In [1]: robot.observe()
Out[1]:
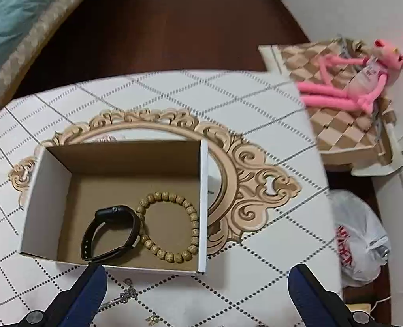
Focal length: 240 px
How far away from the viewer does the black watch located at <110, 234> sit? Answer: Looks like 247 mm.
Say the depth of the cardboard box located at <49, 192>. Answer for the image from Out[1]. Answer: Its depth is about 231 mm.
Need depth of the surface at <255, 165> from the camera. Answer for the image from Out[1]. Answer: Its depth is about 290 mm.
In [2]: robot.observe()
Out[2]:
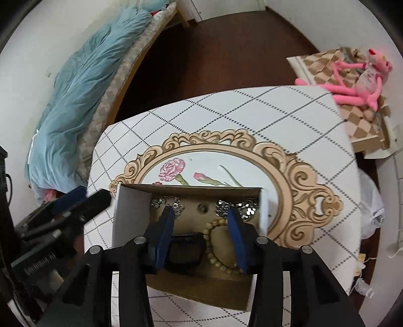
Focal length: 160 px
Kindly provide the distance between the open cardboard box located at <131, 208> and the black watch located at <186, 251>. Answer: Around 97 mm.
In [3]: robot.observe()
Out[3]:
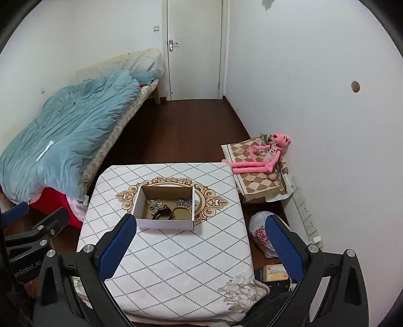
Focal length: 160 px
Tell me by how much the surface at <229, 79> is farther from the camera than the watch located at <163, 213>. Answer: My estimate is 1463 mm.
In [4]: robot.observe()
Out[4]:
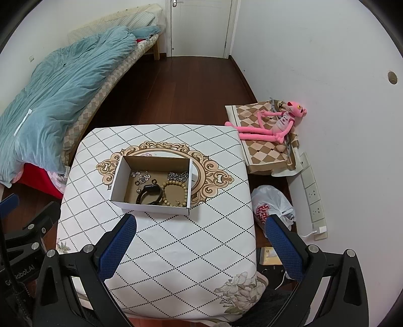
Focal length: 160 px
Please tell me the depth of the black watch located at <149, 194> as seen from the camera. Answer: Somewhere near 377 mm.
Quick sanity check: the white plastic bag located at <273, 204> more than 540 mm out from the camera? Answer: yes
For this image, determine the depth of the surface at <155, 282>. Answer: Roughly 275 mm.
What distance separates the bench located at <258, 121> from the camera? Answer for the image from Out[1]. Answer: About 323 mm from the camera.
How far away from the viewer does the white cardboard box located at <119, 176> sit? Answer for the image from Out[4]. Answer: About 333 mm from the camera.
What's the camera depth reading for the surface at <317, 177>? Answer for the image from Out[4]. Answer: Its depth is about 571 mm.
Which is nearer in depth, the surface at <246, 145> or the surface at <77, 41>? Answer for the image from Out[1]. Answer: Pretty sure it's the surface at <246, 145>.
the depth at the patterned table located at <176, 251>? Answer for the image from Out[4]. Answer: Estimated at 316 mm.
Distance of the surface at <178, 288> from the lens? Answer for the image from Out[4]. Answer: The surface at <178, 288> sits about 272 mm away.
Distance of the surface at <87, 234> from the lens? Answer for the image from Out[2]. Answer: Looks like 294 mm.
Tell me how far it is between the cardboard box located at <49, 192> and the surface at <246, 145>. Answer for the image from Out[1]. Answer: Somewhere around 240 mm.
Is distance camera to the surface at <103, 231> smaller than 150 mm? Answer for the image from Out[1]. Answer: no
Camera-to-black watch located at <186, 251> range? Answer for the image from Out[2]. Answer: Maybe 193 mm.
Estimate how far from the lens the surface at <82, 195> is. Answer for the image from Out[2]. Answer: Its depth is about 160 mm.
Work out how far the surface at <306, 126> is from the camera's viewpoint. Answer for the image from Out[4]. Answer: About 628 mm.
